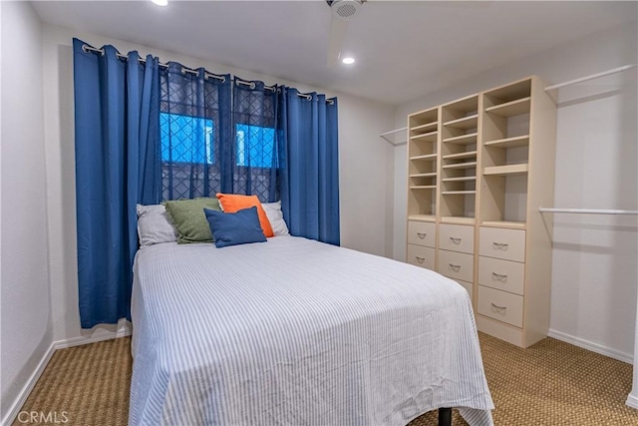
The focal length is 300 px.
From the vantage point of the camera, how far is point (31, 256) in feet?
5.86

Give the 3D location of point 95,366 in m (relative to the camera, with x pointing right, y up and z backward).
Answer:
(-1.42, -0.98, -1.93)

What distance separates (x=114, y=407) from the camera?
1.54m

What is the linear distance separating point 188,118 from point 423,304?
2283 mm

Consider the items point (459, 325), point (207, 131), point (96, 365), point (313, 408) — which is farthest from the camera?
point (207, 131)

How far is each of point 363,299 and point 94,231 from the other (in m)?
2.10

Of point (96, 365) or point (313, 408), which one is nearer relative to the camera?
point (313, 408)

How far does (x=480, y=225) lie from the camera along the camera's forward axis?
98.0 inches

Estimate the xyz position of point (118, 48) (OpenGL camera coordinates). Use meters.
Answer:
(-1.53, 1.25, -2.31)

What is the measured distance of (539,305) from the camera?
2.32 m

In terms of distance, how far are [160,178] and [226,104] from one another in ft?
2.76

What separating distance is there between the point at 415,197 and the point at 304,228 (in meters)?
1.26

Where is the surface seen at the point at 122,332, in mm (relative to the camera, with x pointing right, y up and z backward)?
(-1521, -924, -2346)

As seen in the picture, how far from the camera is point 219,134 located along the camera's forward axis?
103 inches

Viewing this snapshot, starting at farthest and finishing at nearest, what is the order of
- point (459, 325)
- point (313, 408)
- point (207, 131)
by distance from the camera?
point (207, 131)
point (459, 325)
point (313, 408)

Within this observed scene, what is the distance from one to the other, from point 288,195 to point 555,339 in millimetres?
2509

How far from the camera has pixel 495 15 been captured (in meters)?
1.97

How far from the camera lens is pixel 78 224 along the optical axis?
7.02ft

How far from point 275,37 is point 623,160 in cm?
258

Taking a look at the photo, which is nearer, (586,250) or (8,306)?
(8,306)

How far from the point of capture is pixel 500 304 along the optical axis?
2.35 metres

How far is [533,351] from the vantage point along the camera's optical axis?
7.09 feet

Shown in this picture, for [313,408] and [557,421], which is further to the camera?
[557,421]
